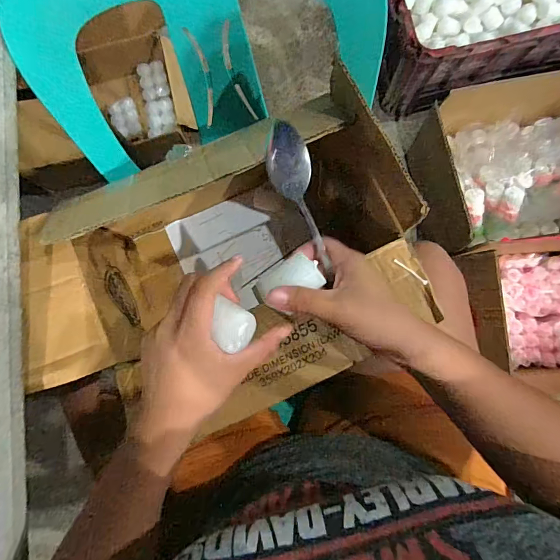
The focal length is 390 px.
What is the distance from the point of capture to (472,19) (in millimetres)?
809

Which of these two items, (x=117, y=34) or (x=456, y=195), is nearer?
(x=456, y=195)

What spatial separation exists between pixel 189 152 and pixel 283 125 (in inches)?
6.93

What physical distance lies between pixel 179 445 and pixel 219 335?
0.279 feet

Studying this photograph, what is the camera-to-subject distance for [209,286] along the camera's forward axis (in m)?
0.292

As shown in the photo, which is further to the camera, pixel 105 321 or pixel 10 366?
pixel 105 321

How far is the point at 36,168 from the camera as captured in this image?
3.100 feet

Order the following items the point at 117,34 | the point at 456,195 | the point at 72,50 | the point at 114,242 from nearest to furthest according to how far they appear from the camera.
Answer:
1. the point at 72,50
2. the point at 114,242
3. the point at 456,195
4. the point at 117,34

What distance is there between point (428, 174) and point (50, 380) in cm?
78.2

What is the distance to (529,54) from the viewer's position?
84.4 centimetres

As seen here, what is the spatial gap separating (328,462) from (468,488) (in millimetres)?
170

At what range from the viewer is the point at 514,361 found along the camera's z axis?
834 millimetres

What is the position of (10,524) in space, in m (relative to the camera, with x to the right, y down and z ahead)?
(-0.213, 0.190, 0.332)

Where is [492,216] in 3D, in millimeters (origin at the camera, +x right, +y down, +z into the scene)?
(461, -143, 828)

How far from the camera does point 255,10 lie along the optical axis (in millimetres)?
1047

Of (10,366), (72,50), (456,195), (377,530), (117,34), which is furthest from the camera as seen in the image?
(117,34)

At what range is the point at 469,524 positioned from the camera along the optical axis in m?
0.235

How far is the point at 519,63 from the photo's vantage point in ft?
2.888

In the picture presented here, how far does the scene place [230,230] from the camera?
640mm

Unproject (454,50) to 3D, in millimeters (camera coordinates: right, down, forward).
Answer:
(368, -485, 767)

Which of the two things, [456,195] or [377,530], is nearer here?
[377,530]

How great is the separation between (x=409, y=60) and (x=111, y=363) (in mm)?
844

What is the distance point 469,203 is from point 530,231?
0.789 feet
